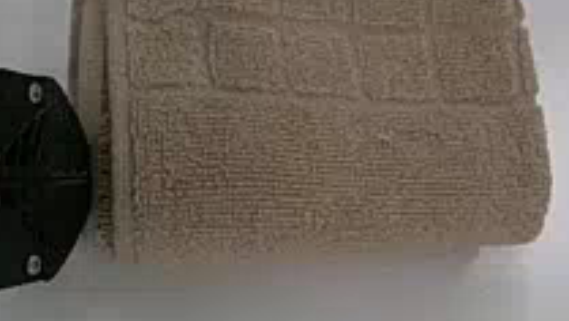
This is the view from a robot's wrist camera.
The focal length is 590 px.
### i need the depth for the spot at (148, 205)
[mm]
About 193 millimetres from the camera.

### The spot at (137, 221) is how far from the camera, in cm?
Approximately 19.1 centimetres.

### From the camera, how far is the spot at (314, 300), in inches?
It's roughly 8.6 inches from the lens.

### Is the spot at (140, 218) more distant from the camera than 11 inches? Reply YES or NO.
NO

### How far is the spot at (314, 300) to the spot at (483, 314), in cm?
About 7.3 centimetres, straight-line.

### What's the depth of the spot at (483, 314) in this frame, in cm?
Its depth is about 23.8 centimetres.

